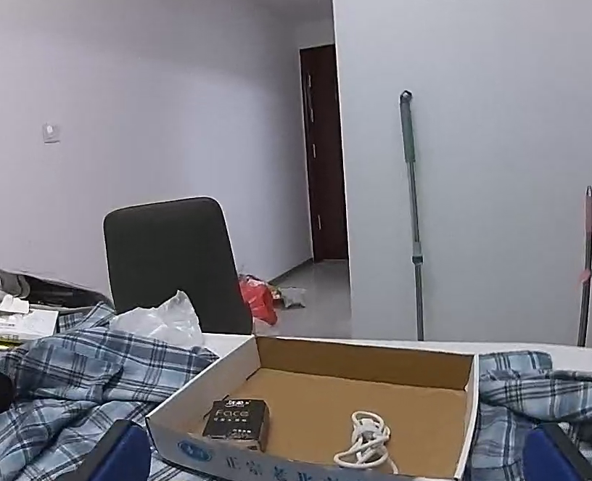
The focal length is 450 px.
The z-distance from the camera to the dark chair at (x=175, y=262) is 120.1 centimeters.
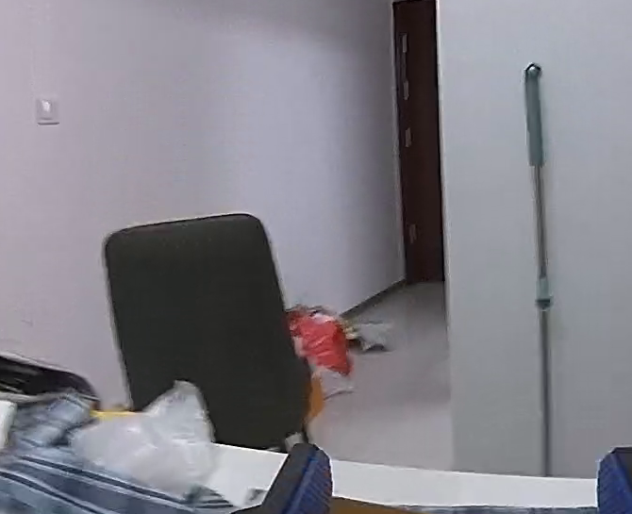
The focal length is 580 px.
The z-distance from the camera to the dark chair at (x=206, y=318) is 112.9 centimeters.
